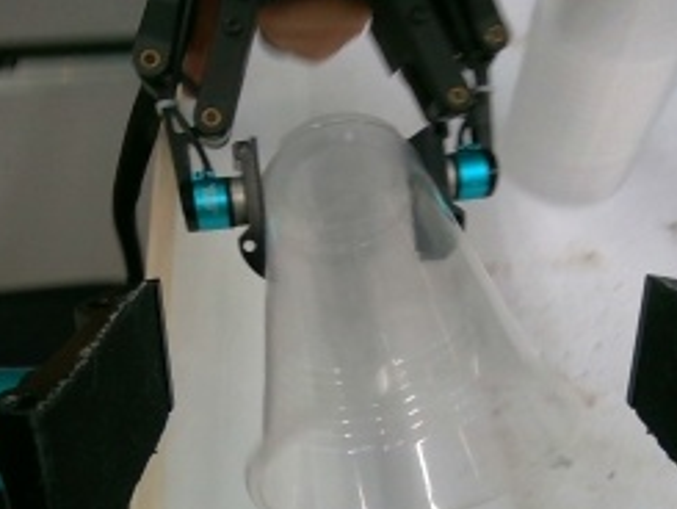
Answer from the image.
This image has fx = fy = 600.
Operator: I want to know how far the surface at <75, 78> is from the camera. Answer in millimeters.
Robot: 1555 millimeters
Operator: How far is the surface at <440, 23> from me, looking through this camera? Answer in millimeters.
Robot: 187 millimeters
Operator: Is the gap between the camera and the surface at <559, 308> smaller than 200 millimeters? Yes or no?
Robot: No
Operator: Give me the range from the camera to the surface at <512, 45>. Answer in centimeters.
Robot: 39.9 centimeters
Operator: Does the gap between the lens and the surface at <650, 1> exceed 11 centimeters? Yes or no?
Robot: Yes
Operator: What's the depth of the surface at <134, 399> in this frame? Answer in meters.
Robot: 0.086 meters
